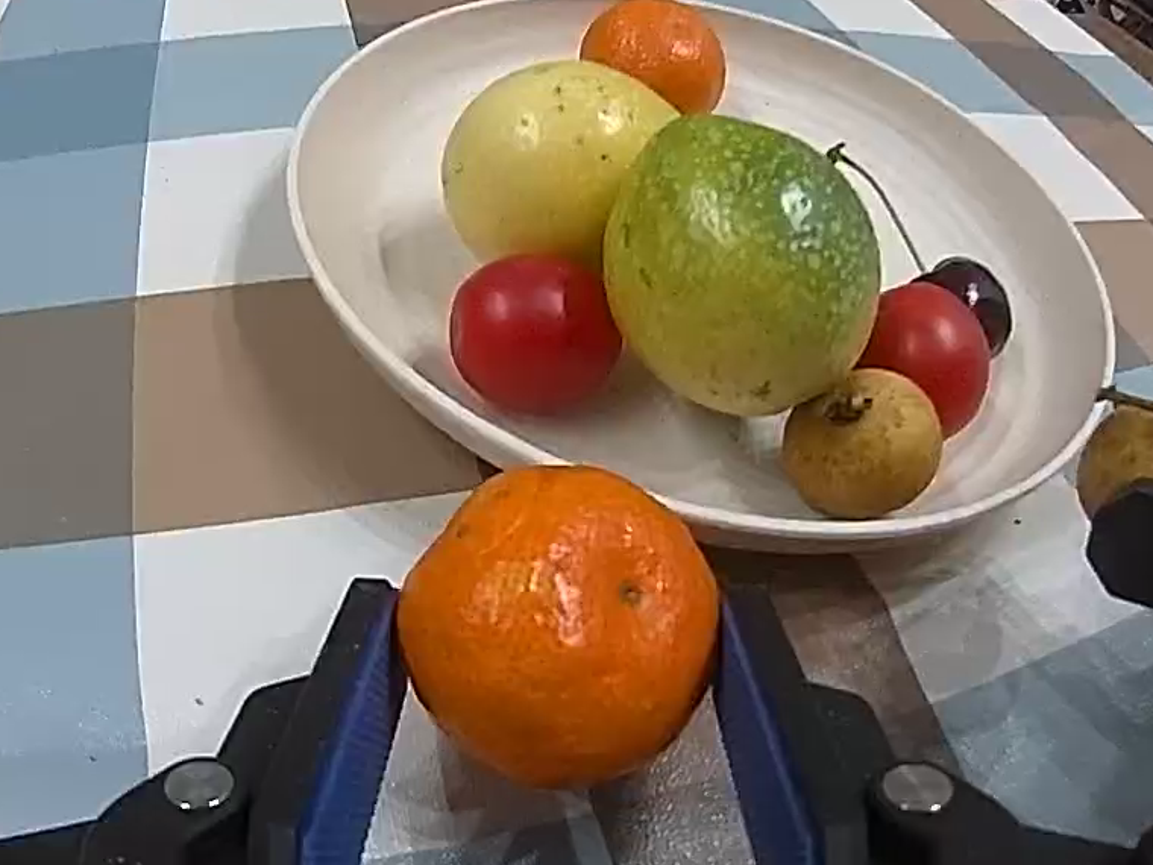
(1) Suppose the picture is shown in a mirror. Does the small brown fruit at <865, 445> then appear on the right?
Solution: No
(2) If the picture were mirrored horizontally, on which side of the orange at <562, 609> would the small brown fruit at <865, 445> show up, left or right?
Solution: Left
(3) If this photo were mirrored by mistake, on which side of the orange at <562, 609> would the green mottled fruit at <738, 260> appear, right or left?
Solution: Left
